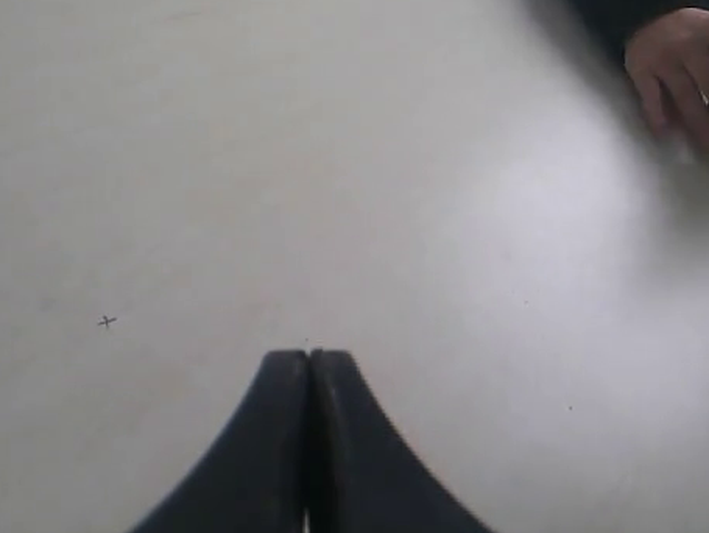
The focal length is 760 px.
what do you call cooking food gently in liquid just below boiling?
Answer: simmering
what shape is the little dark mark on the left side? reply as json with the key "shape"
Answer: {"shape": "cross"}
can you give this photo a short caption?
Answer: gripper over a mostly bare pale surface
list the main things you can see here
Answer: pale surface, dark gripper jaws, person's hand, small dark marks
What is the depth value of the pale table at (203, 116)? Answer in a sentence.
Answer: The range from the camera to the pale table at (203, 116) is 54.5 centimeters.
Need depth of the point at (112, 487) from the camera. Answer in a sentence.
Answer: The estimated depth of the point at (112, 487) from the camera is 33.5 centimeters.
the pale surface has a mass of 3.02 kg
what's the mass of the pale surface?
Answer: 3.02 kg
